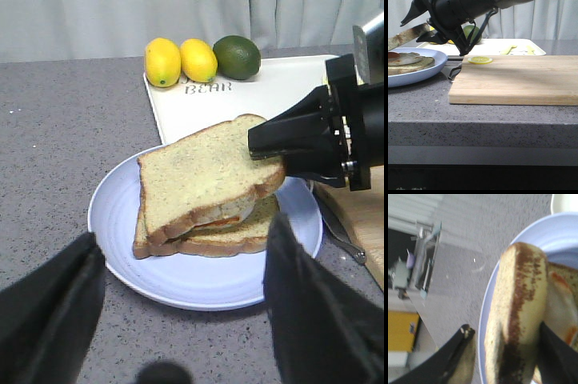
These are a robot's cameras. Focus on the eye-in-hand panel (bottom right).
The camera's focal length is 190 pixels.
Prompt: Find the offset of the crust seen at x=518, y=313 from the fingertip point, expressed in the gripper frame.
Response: right 1 cm, up 2 cm, back 1 cm

